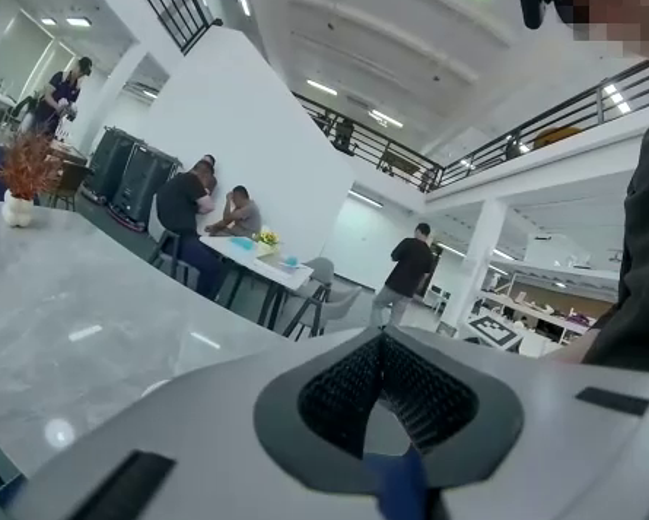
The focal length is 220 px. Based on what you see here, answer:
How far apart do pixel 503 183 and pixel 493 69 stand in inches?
143.68

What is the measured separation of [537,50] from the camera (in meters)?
1.55

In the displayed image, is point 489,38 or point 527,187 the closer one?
point 527,187

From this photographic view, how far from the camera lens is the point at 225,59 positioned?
2.79 metres

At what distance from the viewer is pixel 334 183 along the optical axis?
303.0cm

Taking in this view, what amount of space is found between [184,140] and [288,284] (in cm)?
315.1

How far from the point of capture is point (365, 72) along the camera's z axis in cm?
494.1

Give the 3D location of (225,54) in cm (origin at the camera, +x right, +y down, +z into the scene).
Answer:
(-194.8, -333.9, 277.7)

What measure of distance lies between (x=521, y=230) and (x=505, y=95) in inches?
107.68

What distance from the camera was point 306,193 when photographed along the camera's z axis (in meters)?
3.03

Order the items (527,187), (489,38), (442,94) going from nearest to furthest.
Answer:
(527,187)
(489,38)
(442,94)

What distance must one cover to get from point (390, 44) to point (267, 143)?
4.31m

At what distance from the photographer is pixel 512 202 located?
75.39 inches

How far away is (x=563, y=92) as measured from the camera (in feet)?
5.50

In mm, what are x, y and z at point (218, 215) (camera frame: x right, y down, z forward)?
(-1514, -575, 3041)

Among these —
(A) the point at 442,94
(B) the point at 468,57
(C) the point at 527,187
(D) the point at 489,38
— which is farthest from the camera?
(A) the point at 442,94

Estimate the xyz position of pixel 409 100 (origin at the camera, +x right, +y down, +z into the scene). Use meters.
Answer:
(2.383, -4.810, 5.172)

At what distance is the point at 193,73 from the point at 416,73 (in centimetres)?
519.1

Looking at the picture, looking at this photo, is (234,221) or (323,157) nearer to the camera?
(234,221)

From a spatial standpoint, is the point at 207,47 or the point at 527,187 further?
the point at 207,47

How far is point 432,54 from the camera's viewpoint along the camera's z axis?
3276mm

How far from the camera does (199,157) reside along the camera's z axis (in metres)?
2.95

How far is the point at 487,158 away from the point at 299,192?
352.2cm
